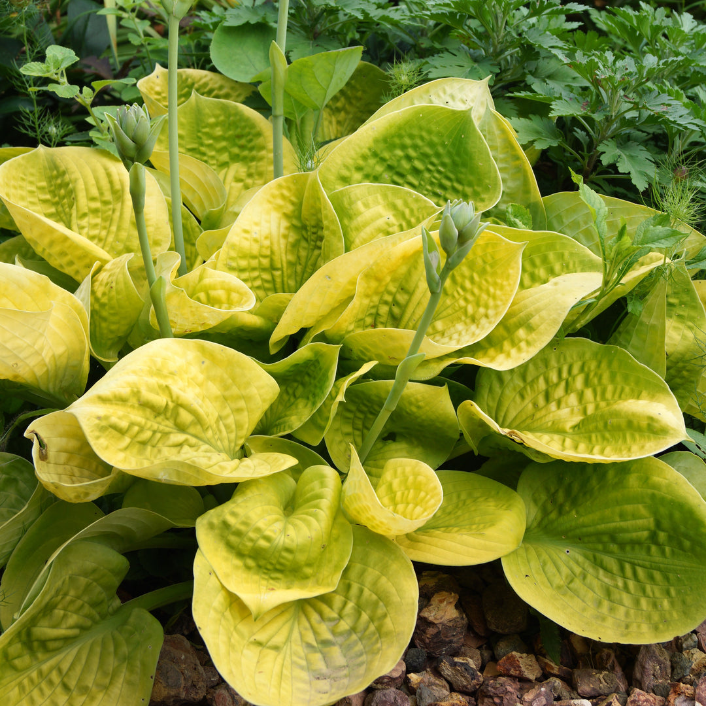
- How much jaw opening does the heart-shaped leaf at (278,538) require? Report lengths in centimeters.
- 12 centimetres
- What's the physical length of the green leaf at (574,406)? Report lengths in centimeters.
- 20 centimetres
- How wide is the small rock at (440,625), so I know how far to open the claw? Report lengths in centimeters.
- 5 centimetres
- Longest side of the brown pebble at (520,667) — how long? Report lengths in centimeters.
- 4 centimetres
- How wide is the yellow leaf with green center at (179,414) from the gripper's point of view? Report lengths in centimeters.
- 16 centimetres
